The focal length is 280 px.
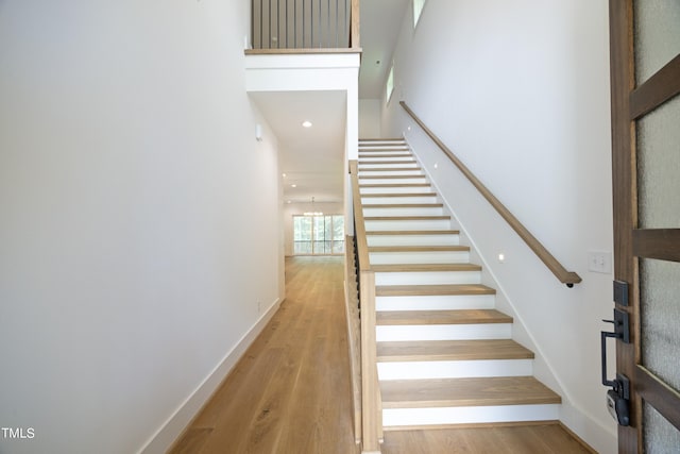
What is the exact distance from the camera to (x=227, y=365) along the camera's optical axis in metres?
2.38

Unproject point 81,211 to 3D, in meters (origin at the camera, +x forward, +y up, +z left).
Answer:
(1.04, 0.06, 0.96)

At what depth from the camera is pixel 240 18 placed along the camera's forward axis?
296 centimetres

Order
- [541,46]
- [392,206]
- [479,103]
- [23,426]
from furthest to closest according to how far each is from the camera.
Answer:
[392,206] → [479,103] → [541,46] → [23,426]

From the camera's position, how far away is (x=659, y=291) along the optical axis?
76cm

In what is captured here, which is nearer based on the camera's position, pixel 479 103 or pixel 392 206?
pixel 479 103

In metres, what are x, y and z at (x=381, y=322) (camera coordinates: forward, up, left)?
(2.14, -0.73, -0.32)

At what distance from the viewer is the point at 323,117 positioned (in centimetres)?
372

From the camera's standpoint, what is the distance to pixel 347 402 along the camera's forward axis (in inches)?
77.9

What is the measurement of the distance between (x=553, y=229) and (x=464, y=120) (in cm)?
181

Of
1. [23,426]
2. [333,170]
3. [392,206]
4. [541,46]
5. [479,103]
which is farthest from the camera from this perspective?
[333,170]

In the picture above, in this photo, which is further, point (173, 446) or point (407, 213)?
point (407, 213)

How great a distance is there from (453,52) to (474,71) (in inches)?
32.9

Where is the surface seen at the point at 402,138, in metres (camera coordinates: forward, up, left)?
(6.00, 1.89, -1.33)

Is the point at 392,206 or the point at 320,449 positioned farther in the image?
the point at 392,206

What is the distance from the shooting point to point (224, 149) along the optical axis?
246cm

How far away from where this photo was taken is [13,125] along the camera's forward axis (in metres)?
0.84

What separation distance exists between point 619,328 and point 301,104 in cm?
337

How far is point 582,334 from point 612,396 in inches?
34.2

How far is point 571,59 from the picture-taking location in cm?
158

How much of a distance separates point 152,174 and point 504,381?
2.48 meters

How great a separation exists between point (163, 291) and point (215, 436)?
933mm

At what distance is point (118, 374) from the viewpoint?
1.21 meters
